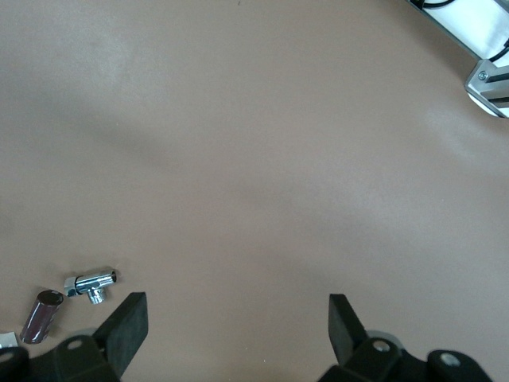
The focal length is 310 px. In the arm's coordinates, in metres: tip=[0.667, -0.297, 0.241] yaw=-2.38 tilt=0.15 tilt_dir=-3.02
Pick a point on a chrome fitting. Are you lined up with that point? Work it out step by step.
Chrome fitting: at (91, 284)
Where the gripper would land: (226, 209)
Error right in the image ≈ -0.175 m
Error up in the image ≈ -0.085 m
Image right, in the arm's axes = (cos(yaw), sin(yaw)) = (cos(-2.38), sin(-2.38)) = (-0.724, -0.690)
Image up, in the arm's axes = (-sin(yaw), cos(yaw)) = (0.690, -0.724)
Move = error right × image right + error up × image up = -0.175 × (-0.724, -0.690) + (-0.085) × (0.690, -0.724) = (0.068, 0.182) m
New position = tip + move = (0.667, -0.297) + (0.068, 0.182) = (0.735, -0.115) m
Length of the move = √(0.068² + 0.182²) = 0.194 m
Lined up (within 0.02 m)? 0.194 ≥ 0.02, so no
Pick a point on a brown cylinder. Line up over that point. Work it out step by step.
Brown cylinder: at (34, 333)
Where the gripper would land: (226, 209)
Error right in the image ≈ -0.246 m
Error up in the image ≈ -0.144 m
Image right, in the arm's axes = (cos(yaw), sin(yaw)) = (cos(-2.38), sin(-2.38)) = (-0.724, -0.690)
Image up, in the arm's axes = (-sin(yaw), cos(yaw)) = (0.690, -0.724)
Move = error right × image right + error up × image up = -0.246 × (-0.724, -0.690) + (-0.144) × (0.690, -0.724) = (0.079, 0.274) m
New position = tip + move = (0.667, -0.297) + (0.079, 0.274) = (0.746, -0.023) m
Length of the move = √(0.079² + 0.274²) = 0.285 m
Lined up before moving (within 0.02 m)? 0.285 ≥ 0.02, so no
